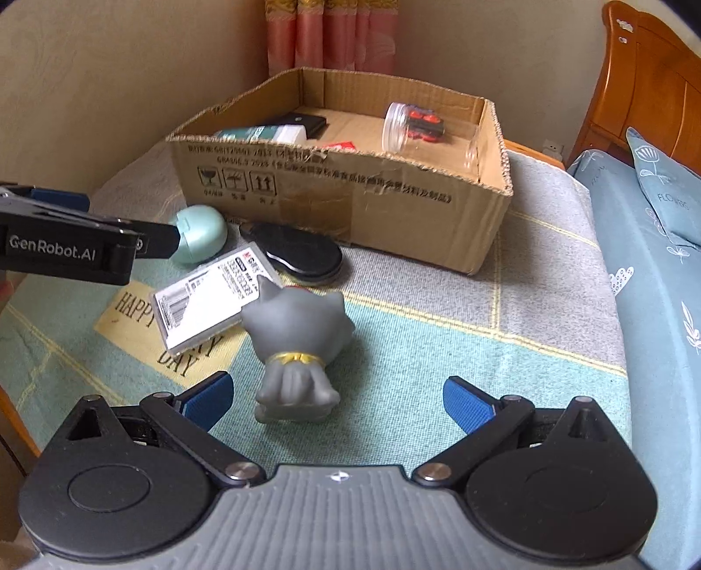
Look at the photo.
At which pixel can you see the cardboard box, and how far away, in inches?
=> [350, 197], 8.2in
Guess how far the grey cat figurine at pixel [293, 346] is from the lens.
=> ~6.0in
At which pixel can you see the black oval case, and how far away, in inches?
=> [298, 254], 8.8in
